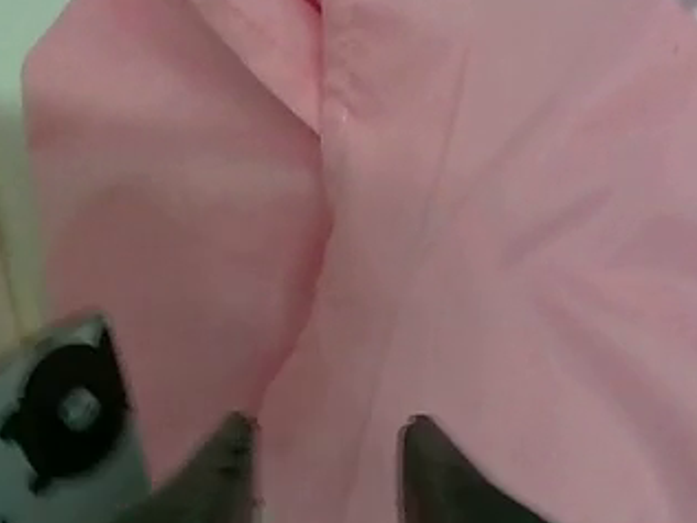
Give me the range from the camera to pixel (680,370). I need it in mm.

280 mm

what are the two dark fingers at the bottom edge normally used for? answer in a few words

gripping and picking things up

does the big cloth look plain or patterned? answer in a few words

plain, with creases

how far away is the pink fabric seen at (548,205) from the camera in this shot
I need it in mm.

274 mm

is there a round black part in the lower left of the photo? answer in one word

yes

